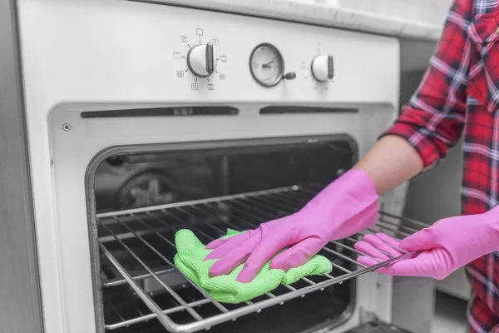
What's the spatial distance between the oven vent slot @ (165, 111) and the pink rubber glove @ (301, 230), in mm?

256 millimetres.

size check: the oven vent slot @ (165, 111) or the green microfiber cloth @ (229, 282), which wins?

The oven vent slot.

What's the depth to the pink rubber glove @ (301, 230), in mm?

864 millimetres.

